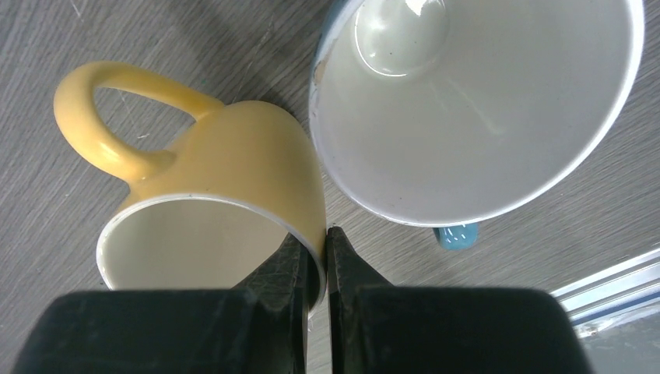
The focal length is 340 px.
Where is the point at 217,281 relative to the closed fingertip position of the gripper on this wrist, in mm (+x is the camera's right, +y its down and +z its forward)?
(-47, 24, 6)

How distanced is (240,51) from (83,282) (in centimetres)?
25.7

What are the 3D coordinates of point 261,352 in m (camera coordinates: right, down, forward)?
(-0.008, 0.021, 0.043)

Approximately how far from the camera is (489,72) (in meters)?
0.135

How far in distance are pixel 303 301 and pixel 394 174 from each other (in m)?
0.058

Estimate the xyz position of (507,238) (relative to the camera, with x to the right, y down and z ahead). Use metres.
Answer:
(0.141, 0.037, 0.259)

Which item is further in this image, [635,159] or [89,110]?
[635,159]

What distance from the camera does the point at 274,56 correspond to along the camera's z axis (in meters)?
0.179

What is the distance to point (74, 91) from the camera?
0.094 metres

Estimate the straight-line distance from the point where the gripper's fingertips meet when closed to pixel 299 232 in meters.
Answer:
0.043

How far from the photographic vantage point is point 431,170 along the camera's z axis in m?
0.121

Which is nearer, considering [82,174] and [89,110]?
[89,110]

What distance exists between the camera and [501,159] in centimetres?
11.1

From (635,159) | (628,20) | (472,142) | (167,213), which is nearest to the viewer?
(628,20)

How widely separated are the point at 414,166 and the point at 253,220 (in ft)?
0.283

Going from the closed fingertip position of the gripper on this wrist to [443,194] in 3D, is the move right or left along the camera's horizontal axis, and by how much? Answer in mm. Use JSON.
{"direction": "right", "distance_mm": 43}

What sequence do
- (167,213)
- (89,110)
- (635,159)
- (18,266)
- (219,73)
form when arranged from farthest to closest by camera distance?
(18,266), (635,159), (219,73), (167,213), (89,110)

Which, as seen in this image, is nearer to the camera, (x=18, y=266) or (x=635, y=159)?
(x=635, y=159)

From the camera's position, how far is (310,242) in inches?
4.32

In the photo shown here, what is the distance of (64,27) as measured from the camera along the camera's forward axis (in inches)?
6.70

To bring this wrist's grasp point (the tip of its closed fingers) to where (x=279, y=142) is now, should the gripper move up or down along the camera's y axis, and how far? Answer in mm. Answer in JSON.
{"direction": "up", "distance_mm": 37}

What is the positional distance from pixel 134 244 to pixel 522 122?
0.475ft

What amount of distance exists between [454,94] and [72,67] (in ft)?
0.659

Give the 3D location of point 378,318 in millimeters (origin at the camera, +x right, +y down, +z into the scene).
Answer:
(5, 12, 32)

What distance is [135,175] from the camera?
10.4 centimetres

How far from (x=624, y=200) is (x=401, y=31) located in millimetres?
206

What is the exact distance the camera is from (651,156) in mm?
214
